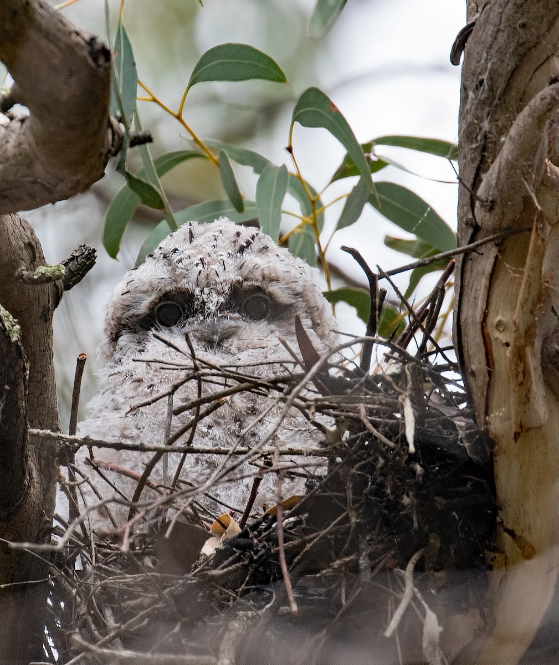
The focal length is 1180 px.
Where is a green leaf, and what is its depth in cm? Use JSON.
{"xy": [398, 142], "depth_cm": 59.1}
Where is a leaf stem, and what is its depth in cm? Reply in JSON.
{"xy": [179, 119], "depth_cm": 58.2}
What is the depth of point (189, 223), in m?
0.62
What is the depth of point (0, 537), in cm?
44.0
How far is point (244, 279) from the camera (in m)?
0.59
